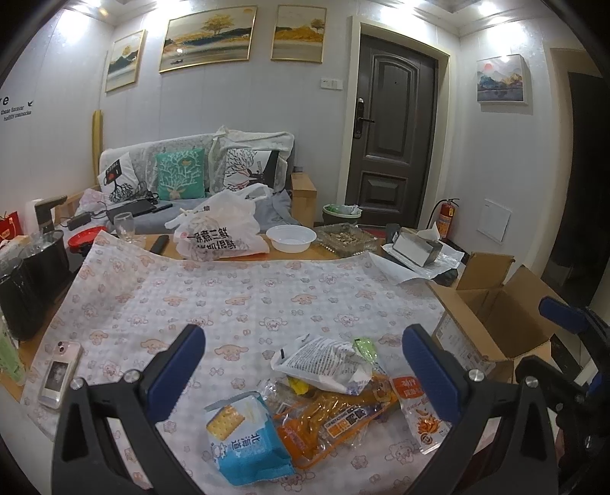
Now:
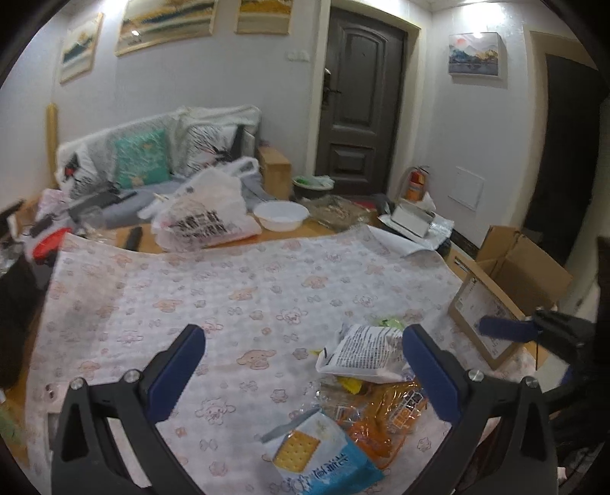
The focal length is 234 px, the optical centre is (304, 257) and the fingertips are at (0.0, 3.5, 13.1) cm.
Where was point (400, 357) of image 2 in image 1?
[348, 370]
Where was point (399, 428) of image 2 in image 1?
[333, 437]
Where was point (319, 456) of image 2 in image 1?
[240, 431]
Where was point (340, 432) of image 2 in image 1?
[263, 416]
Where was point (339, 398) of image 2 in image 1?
[286, 396]
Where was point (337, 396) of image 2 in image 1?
[284, 394]
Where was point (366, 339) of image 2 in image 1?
[318, 347]
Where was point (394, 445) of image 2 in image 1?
[320, 450]
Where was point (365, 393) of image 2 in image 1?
[310, 396]
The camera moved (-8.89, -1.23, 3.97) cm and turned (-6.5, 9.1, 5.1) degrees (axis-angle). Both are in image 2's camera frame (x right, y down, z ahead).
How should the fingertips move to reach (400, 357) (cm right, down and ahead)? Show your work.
In image 1: (348, 370)
Lens distortion: too large to triangulate
Depth by eye ≈ 23.4 cm
Right of the camera ≈ 11.0 cm
Down from the camera ≈ 11.5 cm
Offset = (right, down, depth) - fingertips = (11.0, 11.5, 23.4) - (0.0, 3.5, 13.1) = (11.0, 8.0, 10.3) cm
Between the fingers? no
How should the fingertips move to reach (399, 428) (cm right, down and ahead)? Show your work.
In image 1: (333, 437)
Lens distortion: too large to triangulate
Depth by eye ≈ 18.6 cm
Right of the camera ≈ 10.3 cm
Down from the camera ≈ 18.5 cm
Offset = (right, down, depth) - fingertips = (10.3, 18.5, 18.6) - (0.0, 3.5, 13.1) = (10.3, 15.0, 5.5) cm
Between the fingers? no
